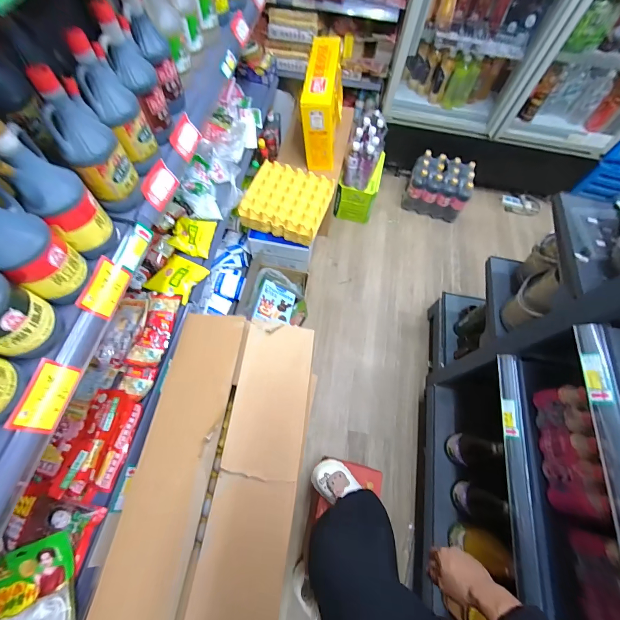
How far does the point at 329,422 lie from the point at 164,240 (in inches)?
35.34

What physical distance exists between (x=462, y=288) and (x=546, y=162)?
844 mm

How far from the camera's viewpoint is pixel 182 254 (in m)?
0.900

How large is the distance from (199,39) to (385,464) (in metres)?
1.415

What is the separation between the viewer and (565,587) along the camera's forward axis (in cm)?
59.0

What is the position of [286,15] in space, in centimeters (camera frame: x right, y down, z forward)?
(-10.1, -126.6, 129.2)

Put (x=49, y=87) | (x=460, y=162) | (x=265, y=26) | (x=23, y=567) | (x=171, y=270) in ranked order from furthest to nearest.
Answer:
(x=460, y=162), (x=265, y=26), (x=171, y=270), (x=23, y=567), (x=49, y=87)

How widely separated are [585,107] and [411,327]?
143.8 cm

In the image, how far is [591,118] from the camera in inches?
61.68

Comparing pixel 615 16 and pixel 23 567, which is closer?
pixel 23 567

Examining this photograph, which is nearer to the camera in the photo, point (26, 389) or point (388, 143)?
point (26, 389)

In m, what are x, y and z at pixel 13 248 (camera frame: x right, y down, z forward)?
(-0.378, -0.078, 0.383)

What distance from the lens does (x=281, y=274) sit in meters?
1.245

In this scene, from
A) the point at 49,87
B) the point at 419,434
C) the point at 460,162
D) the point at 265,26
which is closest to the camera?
the point at 49,87

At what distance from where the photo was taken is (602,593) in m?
0.551

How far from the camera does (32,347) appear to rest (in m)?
0.422

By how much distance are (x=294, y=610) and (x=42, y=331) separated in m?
1.094

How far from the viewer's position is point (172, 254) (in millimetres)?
900

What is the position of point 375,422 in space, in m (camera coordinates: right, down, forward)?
(0.262, 0.449, 1.202)

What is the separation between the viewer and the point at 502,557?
0.769 meters

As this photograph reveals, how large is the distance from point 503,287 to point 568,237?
0.920 ft

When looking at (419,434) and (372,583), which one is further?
(419,434)

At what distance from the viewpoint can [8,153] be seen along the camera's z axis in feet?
1.182
